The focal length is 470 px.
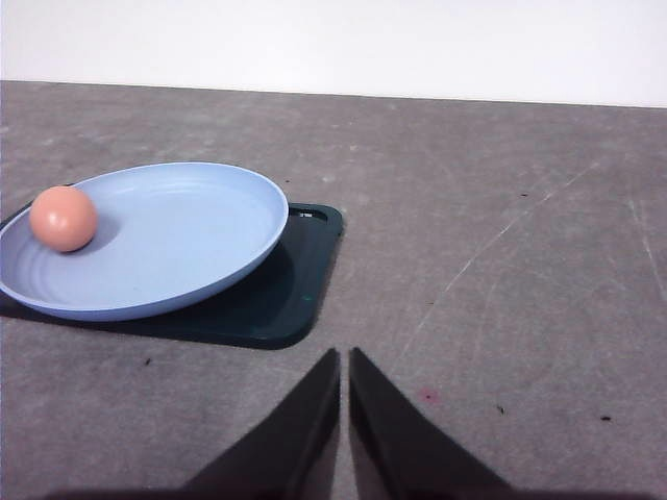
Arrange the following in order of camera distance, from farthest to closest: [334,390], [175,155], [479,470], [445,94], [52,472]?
[445,94]
[175,155]
[52,472]
[334,390]
[479,470]

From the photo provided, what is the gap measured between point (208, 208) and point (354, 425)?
0.324 m

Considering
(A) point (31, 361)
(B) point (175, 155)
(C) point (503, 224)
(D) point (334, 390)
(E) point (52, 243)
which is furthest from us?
(B) point (175, 155)

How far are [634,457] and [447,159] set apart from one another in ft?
1.139

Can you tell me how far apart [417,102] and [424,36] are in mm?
85

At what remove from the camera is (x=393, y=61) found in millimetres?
668

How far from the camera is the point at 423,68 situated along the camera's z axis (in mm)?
668

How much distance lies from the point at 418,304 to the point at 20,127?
0.551 metres

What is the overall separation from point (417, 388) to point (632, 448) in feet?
0.347

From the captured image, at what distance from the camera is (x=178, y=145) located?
536mm

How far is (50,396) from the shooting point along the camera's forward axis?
25.1 centimetres

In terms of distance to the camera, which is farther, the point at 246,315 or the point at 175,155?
the point at 175,155

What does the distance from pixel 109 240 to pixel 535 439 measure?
0.317m

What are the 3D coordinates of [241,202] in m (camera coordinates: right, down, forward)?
(-0.085, -0.039, 0.393)

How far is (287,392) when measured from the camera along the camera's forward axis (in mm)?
255

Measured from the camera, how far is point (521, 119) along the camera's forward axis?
0.614 m

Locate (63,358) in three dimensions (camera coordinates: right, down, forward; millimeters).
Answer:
(-161, 64, 274)

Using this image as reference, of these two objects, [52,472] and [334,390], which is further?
[52,472]

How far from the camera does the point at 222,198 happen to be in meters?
0.403

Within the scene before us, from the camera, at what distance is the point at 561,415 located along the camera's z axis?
0.802ft

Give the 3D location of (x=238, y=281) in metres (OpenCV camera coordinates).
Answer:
(-0.072, 0.023, 0.326)

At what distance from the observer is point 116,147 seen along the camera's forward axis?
0.529 metres

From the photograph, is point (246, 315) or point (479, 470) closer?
point (479, 470)
